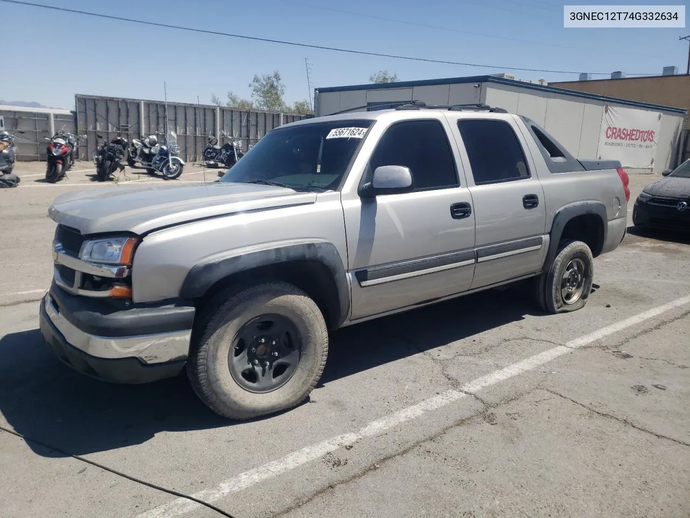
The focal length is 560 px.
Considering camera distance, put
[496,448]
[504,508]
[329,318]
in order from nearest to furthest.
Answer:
[504,508], [496,448], [329,318]

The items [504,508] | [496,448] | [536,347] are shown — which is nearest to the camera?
[504,508]

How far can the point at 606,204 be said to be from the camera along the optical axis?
18.6ft

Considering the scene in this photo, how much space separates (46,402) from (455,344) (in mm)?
3103

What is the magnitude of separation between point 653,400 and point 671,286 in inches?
141

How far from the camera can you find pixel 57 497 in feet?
8.81

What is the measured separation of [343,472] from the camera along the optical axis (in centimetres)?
294

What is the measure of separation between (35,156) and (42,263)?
1626cm

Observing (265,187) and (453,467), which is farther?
(265,187)

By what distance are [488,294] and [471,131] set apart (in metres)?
2.27

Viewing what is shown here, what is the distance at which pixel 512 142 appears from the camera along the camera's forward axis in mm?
4988

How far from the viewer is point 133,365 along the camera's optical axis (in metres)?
2.97

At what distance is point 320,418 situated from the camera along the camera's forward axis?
352 centimetres

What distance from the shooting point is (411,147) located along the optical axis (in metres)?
4.21

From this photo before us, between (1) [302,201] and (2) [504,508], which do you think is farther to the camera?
(1) [302,201]

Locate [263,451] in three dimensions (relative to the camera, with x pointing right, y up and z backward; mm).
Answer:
(-452, -1072, -3127)

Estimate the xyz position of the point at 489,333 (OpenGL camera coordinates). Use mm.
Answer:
(1310, -676, -5074)

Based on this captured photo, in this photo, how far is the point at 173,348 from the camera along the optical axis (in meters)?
3.03

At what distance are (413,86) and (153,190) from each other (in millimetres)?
18403

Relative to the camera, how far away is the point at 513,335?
504cm

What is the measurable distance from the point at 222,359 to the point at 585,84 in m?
41.3

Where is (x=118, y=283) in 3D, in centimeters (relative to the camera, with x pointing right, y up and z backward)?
(-119, -13, -295)
